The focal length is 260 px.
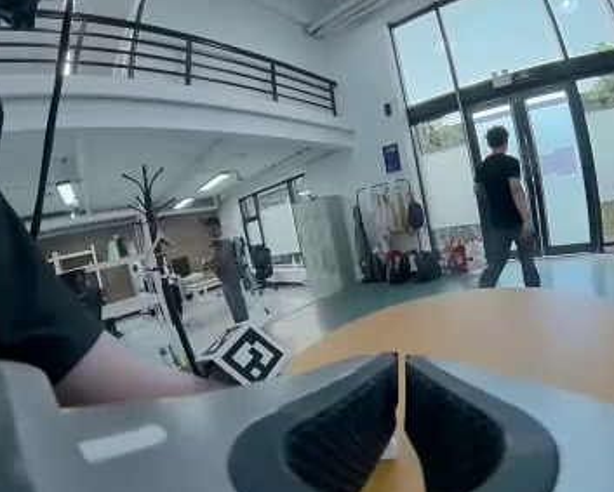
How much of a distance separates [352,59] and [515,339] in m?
4.810

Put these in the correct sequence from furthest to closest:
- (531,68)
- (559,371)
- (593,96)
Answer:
(531,68) → (593,96) → (559,371)

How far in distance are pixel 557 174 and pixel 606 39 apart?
6.628 ft

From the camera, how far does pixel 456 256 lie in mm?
3163

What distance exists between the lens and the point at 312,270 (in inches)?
190.72

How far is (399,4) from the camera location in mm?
3054

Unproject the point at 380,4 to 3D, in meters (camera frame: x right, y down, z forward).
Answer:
(0.800, -3.712, 3.042)

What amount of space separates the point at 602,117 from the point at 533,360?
11.971 ft

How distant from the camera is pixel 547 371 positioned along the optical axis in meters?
0.354

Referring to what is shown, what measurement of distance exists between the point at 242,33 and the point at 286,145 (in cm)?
172.8

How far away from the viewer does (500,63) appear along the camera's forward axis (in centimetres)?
241.0

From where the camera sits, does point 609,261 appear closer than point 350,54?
Yes

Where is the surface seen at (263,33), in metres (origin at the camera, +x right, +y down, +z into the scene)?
(-0.874, -3.078, 3.419)

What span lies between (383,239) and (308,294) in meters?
1.559

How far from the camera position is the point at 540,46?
193.4 centimetres

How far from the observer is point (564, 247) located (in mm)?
2298

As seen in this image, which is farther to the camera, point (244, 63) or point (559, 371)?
point (244, 63)

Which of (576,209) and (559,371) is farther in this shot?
(576,209)

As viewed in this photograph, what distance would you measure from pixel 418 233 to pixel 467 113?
1.902m

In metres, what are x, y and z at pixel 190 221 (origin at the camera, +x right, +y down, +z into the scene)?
(-2.692, -0.522, 6.272)

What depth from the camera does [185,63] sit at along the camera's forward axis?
8.873 ft

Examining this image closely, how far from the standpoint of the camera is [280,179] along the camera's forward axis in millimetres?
5784

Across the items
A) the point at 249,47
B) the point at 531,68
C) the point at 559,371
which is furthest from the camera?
the point at 249,47
